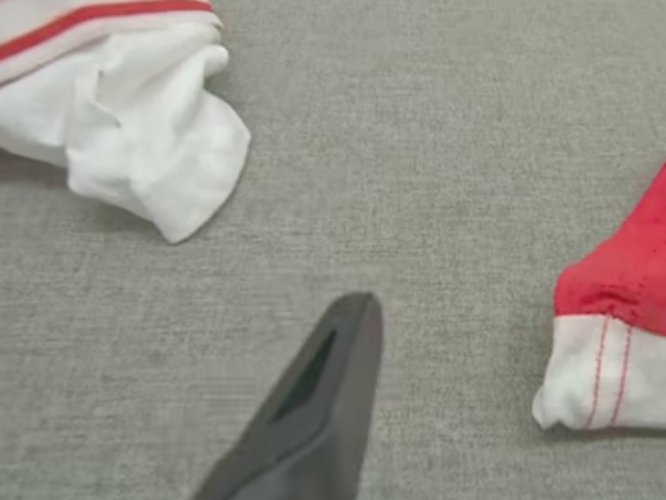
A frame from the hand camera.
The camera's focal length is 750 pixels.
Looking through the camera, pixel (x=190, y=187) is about twenty centimetres away.
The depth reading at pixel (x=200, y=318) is nineteen centimetres.
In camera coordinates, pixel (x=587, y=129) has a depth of twenty-four centimetres.
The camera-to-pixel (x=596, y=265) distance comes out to sixteen centimetres.
